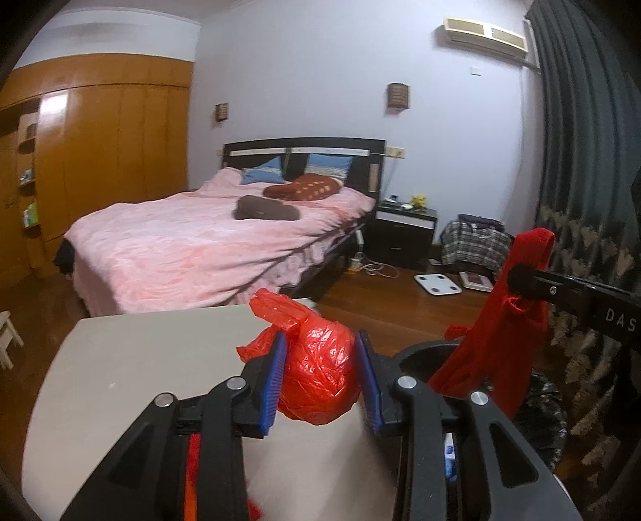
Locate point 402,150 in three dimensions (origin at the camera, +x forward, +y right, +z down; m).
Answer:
(1.882, 0.725, -1.085)

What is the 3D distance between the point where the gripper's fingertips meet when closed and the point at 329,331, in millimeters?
11

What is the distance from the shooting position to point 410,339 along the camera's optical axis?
3.788 feet

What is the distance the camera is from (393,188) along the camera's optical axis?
6.721 feet

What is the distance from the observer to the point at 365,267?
6.180ft

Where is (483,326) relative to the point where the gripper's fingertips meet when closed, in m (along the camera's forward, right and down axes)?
(0.024, 0.124, 0.005)

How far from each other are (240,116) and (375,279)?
2402 mm

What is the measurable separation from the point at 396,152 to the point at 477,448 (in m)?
2.265

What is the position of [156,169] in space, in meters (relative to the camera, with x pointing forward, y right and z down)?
(2.518, -2.177, -1.385)

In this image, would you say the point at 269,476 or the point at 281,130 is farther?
the point at 281,130

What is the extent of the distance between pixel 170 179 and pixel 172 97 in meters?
1.222

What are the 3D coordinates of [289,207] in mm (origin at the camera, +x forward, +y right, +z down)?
(1209, -154, -332)

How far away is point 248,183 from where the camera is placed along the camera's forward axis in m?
2.137

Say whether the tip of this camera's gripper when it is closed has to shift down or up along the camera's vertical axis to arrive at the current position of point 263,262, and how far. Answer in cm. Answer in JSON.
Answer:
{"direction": "up", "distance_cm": 7.6}

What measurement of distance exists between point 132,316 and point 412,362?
0.569m

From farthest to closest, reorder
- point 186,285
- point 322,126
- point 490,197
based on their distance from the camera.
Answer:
1. point 322,126
2. point 490,197
3. point 186,285

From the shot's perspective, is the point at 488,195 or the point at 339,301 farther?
the point at 488,195

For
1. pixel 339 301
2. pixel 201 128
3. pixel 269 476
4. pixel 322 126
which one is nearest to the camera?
pixel 269 476

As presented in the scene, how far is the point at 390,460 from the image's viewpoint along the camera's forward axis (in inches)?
8.52

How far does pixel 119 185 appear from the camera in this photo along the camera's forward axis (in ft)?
6.851

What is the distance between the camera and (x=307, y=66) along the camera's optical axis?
6.084ft

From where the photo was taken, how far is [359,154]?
2.003 meters

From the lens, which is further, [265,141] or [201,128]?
[201,128]

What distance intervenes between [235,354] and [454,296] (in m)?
1.586

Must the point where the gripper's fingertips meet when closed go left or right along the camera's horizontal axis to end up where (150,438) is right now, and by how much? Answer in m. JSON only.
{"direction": "left", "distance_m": 0.051}

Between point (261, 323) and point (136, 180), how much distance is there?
3146 millimetres

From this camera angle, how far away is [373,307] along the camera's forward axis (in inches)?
55.18
